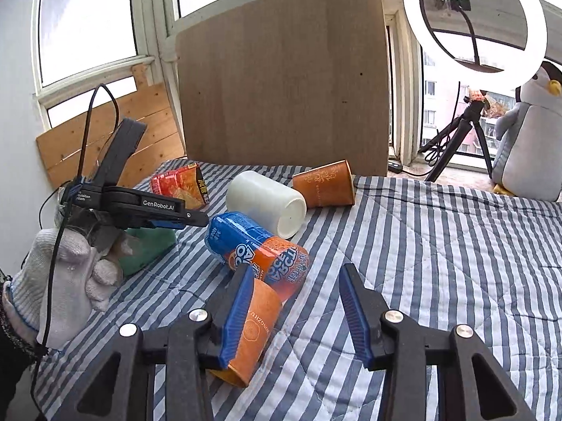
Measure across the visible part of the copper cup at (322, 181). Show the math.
Real span ~ 5.8 cm
Endpoints: (318, 167), (329, 205)
Apparent span = sqrt((329 - 318)**2 + (205 - 167)**2) = 40 px
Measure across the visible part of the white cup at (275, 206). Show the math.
Real span ~ 11.5 cm
Endpoints: (230, 183), (303, 221)
Apparent span = sqrt((303 - 230)**2 + (221 - 183)**2) = 82 px
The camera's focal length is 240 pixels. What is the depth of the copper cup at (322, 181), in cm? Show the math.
Distance = focal length * real span / apparent span = 240 * 5.8 / 40 = 34.8 cm
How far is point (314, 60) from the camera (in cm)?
40.7
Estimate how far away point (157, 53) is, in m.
0.59
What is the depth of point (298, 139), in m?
0.49
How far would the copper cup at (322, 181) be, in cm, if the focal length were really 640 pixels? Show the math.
Distance = focal length * real span / apparent span = 640 * 5.8 / 40 = 92.8 cm
